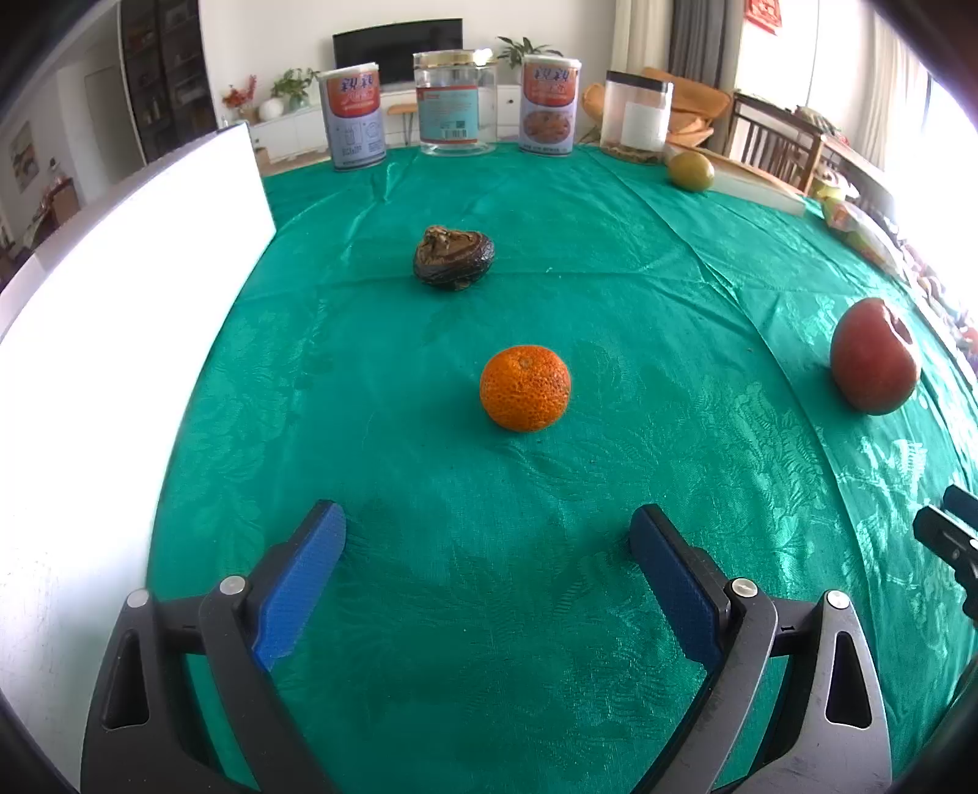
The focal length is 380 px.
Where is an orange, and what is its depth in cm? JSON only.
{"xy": [524, 384], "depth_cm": 12.1}
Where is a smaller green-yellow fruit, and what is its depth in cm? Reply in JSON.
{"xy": [691, 169], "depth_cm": 28.6}
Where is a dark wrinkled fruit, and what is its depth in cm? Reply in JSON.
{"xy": [450, 260], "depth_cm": 17.1}
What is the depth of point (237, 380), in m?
0.15
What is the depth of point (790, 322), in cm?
18.1
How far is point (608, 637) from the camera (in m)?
0.09
